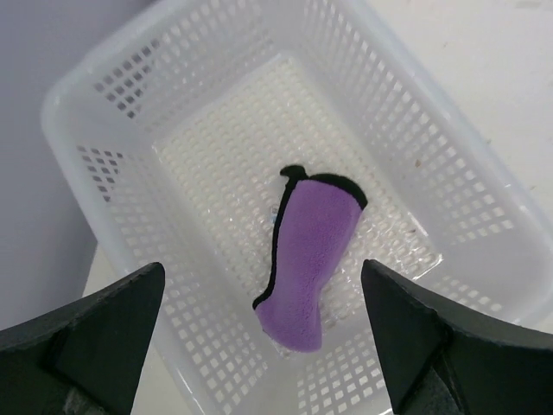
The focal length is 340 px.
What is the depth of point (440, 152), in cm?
24.7
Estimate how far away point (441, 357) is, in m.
0.079
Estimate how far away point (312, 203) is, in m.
0.275
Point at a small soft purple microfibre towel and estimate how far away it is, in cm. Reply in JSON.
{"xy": [321, 207], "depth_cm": 27.2}
